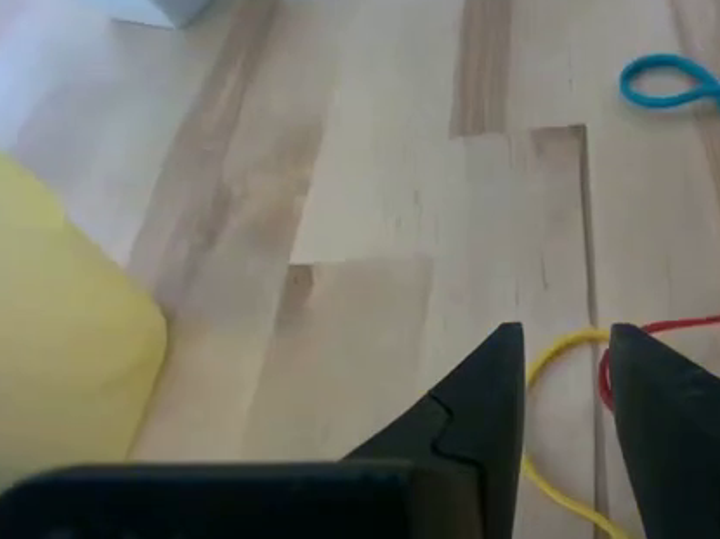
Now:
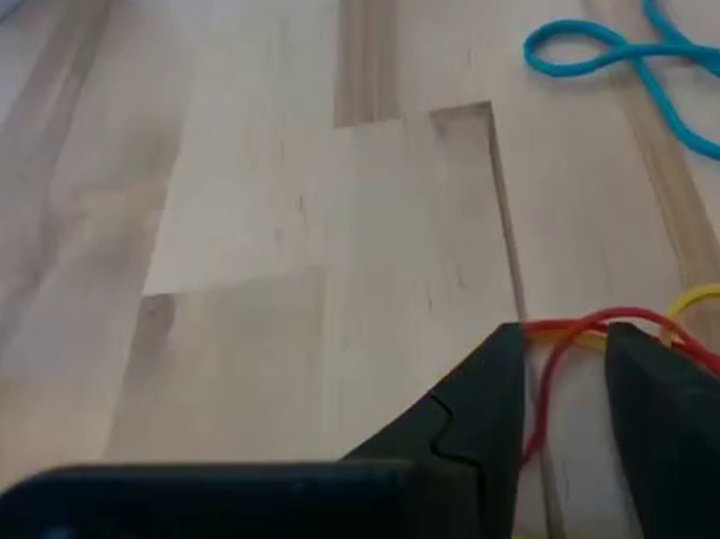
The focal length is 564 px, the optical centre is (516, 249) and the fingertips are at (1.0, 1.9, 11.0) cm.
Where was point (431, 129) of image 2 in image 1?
[530, 145]
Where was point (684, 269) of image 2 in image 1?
out of view
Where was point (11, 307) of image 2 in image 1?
[193, 260]
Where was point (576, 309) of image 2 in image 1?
[642, 317]
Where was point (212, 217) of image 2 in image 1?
[346, 204]
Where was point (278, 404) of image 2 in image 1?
[389, 366]
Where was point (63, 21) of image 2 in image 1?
[236, 26]
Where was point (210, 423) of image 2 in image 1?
[337, 374]
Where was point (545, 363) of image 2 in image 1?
[599, 366]
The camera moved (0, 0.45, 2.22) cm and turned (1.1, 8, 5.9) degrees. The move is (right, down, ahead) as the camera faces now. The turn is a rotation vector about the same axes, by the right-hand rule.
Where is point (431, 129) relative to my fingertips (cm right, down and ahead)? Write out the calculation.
Match in image 1: (530, 145)
Lens distortion: small
With the camera's turn undone = (530, 145) rotated by (-1.1, -8, -5.9) degrees = (441, 159)
Parallax in y = 159 - 129 = 30 px
Pixels from centre = 159 - 249 = -90 px
Depth = (focal length × move down - pixels from centre × move ahead) / parallax = (564 × 0.45 - (-90) × 2.22) / 30 = (253.8 - (-199.8)) / 30 = 453.6 / 30 = 15.1 cm
Right of the camera = (x - centre x) × depth / focal length = (431 - 516) × 15.1 / 564 = -2.3 cm
Down from the camera = (y - centre y) × depth / focal length = (129 - 249) × 15.1 / 564 = -3.2 cm
From the fingertips = (right, down, depth) - fingertips = (-2.3, -3.2, 15.1) - (1.0, 1.9, 11.0) = (-3.3, -5.1, 4.1) cm
If I closed now, would that point be between the fingertips? no
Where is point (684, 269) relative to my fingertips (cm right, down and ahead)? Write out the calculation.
Match in image 1: out of view, so can't triangulate
Depth ≈ 11.9 cm
Right of the camera = (x - centre x) × depth / focal length = (684 - 516) × 11.9 / 564 = 3.5 cm
Down from the camera = (y - centre y) × depth / focal length = (269 - 249) × 11.9 / 564 = 0.4 cm
From the fingertips = (right, down, depth) - fingertips = (3.5, 0.4, 11.9) - (1.0, 1.9, 11.0) = (2.5, -1.5, 0.9) cm
If I closed now, would that point be between the fingertips? maybe
